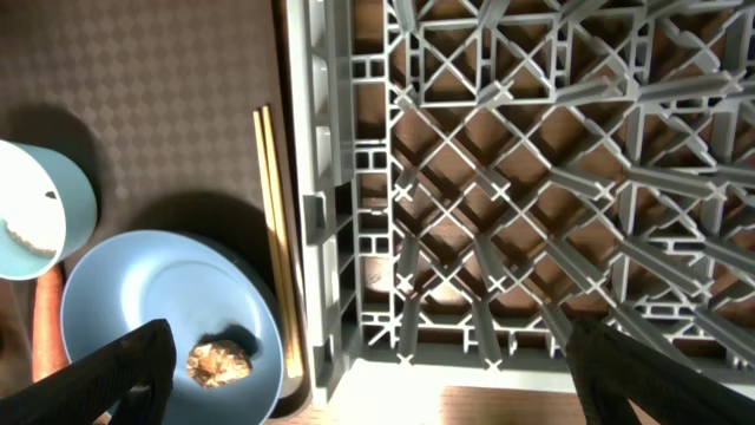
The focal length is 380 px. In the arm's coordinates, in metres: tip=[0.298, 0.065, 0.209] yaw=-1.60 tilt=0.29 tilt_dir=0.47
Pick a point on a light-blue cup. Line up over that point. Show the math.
Light-blue cup: pixel (40, 161)
Where the gripper would land: (414, 208)
Error right in the image ≈ -0.299 m
Error up in the image ≈ 0.034 m
Image right, in the arm's axes = (cos(yaw), sin(yaw)) = (cos(-1.60), sin(-1.60)) = (-0.029, -1.000)
Image up, in the arm's axes = (-sin(yaw), cos(yaw)) = (1.000, -0.029)
Move = error right × image right + error up × image up = -0.299 × (-0.029, -1.000) + 0.034 × (1.000, -0.029) = (0.043, 0.298) m
New position = tip + move = (0.298, 0.065) + (0.043, 0.298) = (0.341, 0.363) m
Distance to move = √(0.043² + 0.298²) = 0.301 m
Lined up before moving (within 0.02 m)? 0.301 ≥ 0.02, so no
